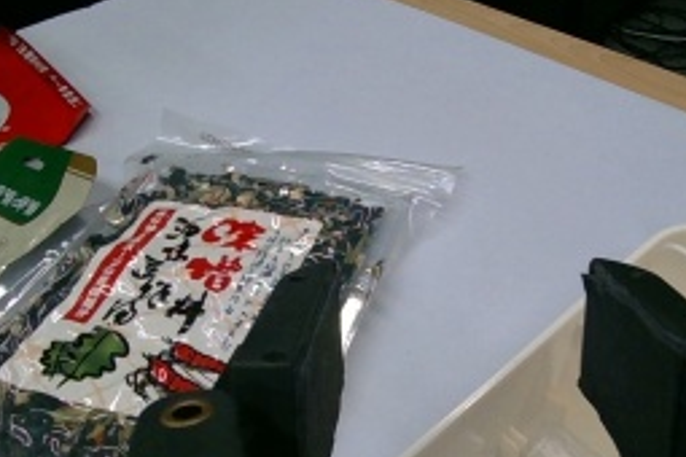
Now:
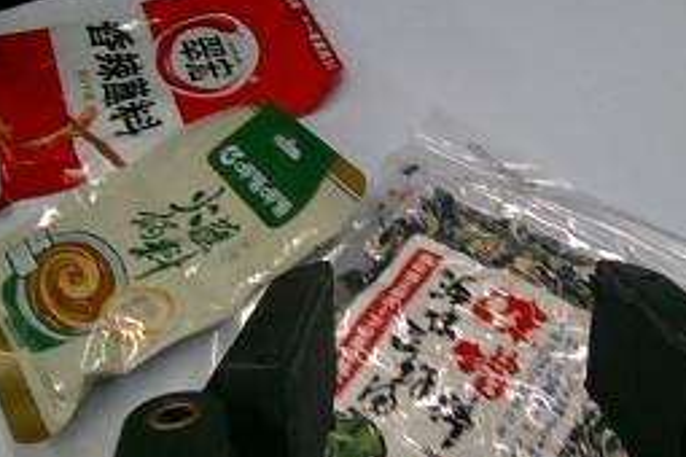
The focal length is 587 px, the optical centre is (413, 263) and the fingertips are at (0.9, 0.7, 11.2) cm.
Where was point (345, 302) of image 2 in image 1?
[89, 256]
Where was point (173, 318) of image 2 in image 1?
out of view
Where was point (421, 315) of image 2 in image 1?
[158, 252]
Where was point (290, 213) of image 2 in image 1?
[39, 209]
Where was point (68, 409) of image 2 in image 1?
out of view
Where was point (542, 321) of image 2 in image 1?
[260, 232]
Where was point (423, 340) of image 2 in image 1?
[160, 267]
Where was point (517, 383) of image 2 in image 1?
[240, 275]
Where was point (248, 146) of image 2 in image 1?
out of view
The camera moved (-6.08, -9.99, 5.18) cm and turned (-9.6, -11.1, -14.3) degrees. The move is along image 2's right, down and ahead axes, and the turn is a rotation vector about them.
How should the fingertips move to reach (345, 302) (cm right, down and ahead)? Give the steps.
Same point in image 1: (89, 256)
Lens distortion: small
With the camera's turn undone = (89, 256) rotated by (9.6, 11.1, 14.3) degrees = (240, 99)
Parallax in y = 99 − 302 = -203 px
Pixels from centre = 99 − 263 = -164 px
Depth = (focal length × move down − pixels from centre × move ahead) / parallax = (587 × (-9.99) − (-164) × 5.18) / (-203) = (-5864.13 − (-849.52)) / (-203) = -5014.61 / (-203) = 24.7 cm
Right of the camera = (x − centre x) × depth / focal length = (345 − 413) × 24.7 / 587 = -2.9 cm
Down from the camera = (y − centre y) × depth / focal length = (302 − 263) × 24.7 / 587 = 1.6 cm
Offset = (right, down, depth) − fingertips = (-2.9, 1.6, 24.7) − (0.9, 0.7, 11.2) = (-3.8, 0.9, 13.5) cm
Would closing now pinch that exact spot? no
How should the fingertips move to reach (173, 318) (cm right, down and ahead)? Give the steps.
Same point in image 1: out of view, so can't triangulate
Depth by eye ≈ 25.1 cm
Right of the camera = (x − centre x) × depth / focal length = (173 − 413) × 25.1 / 587 = -10.3 cm
Down from the camera = (y − centre y) × depth / focal length = (318 − 263) × 25.1 / 587 = 2.4 cm
Offset = (right, down, depth) − fingertips = (-10.3, 2.4, 25.1) − (0.9, 0.7, 11.2) = (-11.2, 1.7, 13.9) cm
Would closing now pinch that exact spot? no
